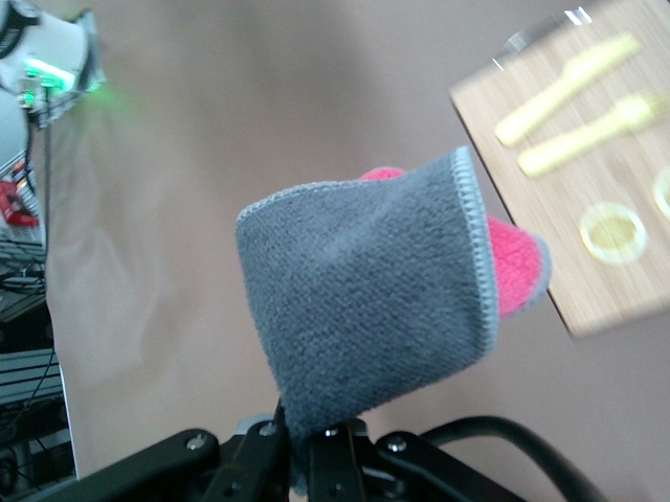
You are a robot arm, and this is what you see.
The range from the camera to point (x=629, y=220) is 0.43 metres.
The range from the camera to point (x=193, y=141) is 0.71 metres.
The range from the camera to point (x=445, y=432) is 0.49 metres.
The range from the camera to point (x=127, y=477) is 0.10 metres.
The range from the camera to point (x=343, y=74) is 0.60 metres.
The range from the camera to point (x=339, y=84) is 0.60 metres.
